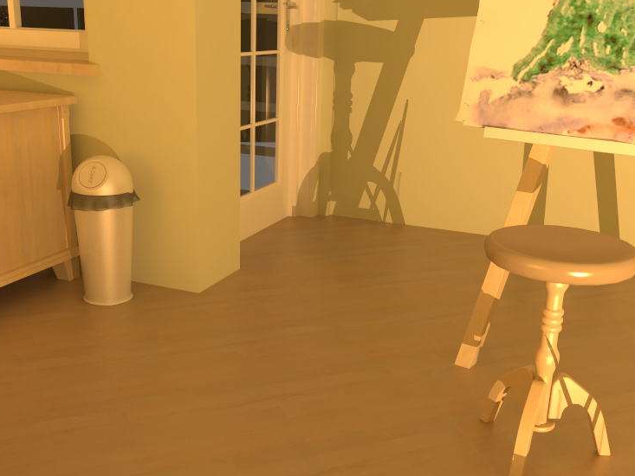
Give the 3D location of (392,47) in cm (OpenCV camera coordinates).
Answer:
(37, -95, 386)

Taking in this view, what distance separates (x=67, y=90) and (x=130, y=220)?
0.60 meters

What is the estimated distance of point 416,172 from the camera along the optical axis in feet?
13.0

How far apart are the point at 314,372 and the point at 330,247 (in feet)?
4.40

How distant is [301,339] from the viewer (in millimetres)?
2561

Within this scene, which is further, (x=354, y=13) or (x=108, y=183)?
(x=354, y=13)

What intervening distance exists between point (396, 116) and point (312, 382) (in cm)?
201

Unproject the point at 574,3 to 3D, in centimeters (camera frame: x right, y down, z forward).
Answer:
(71, -65, 213)

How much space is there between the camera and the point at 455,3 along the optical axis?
12.1 feet

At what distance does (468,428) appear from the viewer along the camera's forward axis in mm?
2033

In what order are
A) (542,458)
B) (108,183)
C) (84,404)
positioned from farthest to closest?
(108,183), (84,404), (542,458)

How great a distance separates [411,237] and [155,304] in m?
1.48

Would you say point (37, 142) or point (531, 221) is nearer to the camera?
point (37, 142)

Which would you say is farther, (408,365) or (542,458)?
(408,365)

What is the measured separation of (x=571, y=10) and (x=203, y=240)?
1526 millimetres

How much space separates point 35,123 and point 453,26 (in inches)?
79.2

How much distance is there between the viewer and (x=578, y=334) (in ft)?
8.81

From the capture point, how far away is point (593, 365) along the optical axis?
8.01ft

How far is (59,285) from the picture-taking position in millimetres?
2991

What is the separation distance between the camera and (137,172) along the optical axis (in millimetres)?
2928

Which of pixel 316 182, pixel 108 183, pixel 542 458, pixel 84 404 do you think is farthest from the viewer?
pixel 316 182

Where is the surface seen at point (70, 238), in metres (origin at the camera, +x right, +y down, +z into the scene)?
(-0.97, 0.00, 3.01)

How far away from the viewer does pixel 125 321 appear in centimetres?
266
